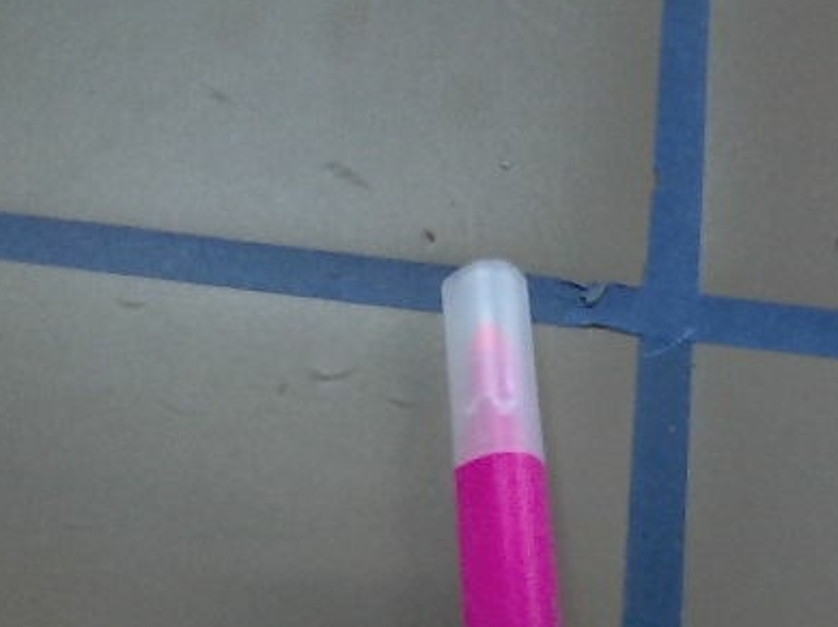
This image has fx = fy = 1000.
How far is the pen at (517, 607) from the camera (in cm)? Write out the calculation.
Physical size ≈ 1.5 cm
Edges: (461, 613), (557, 604)
Size in pixels = √((557 - 461)² + (613 - 604)²) = 96 px
Depth = focal length × physical size / size in pixels = 1000 × 1.5 / 96 = 15.6 cm
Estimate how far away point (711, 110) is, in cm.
20.1
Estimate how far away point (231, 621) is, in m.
0.165
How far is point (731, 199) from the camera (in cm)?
19.4
